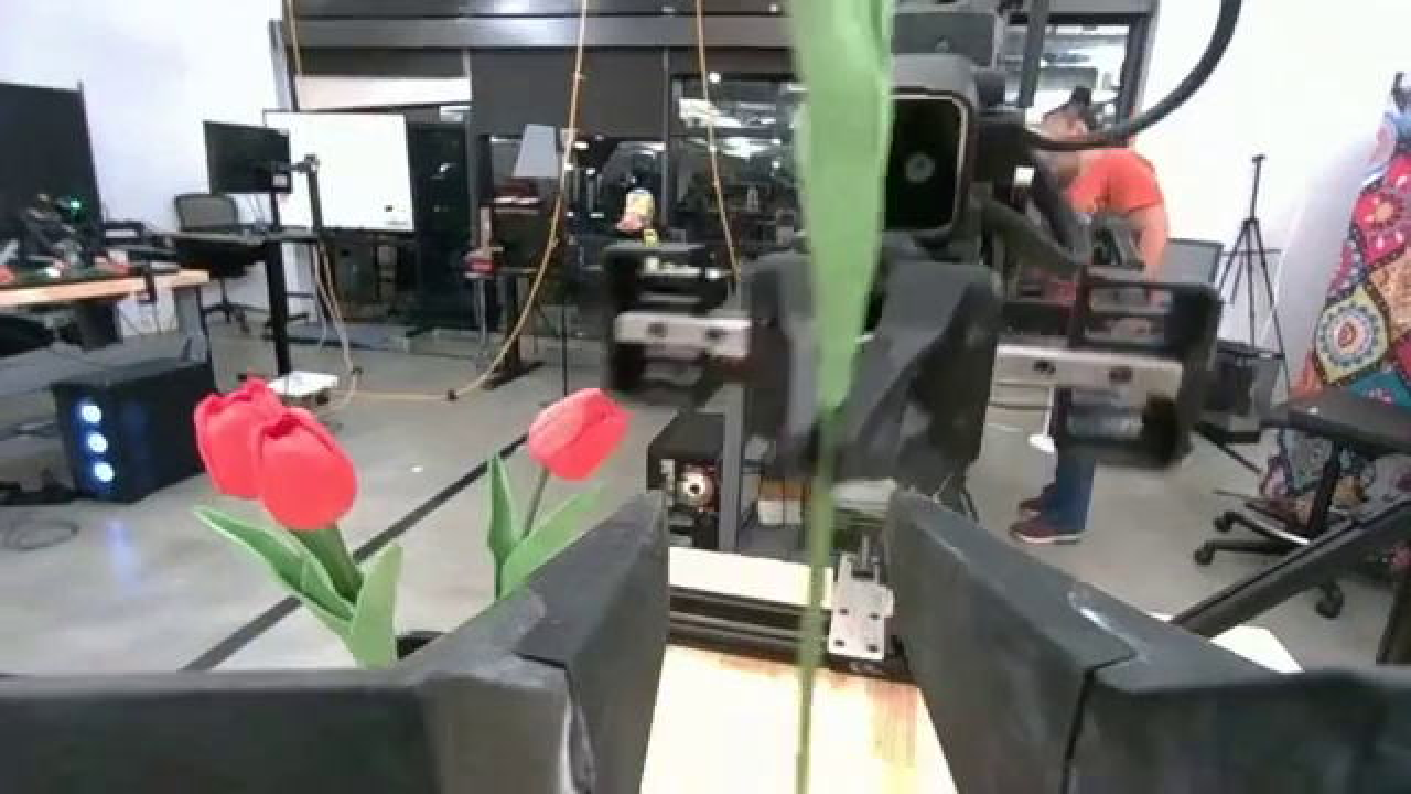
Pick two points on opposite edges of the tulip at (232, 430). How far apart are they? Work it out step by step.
Physical size ≈ 4.4 cm
Endpoints: (217, 487), (247, 381)
Size in the image = √((247 - 217)² + (487 - 381)²) = 110 px
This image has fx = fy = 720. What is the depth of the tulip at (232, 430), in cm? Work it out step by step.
Depth = focal length × physical size / size in the image = 720 × 4.4 / 110 = 28.8 cm
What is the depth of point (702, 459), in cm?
222.2
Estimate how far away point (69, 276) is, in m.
2.82
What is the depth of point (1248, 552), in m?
2.77
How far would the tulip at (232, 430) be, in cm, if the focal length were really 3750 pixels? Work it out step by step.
Depth = focal length × physical size / size in the image = 3750 × 4.4 / 110 = 150.0 cm
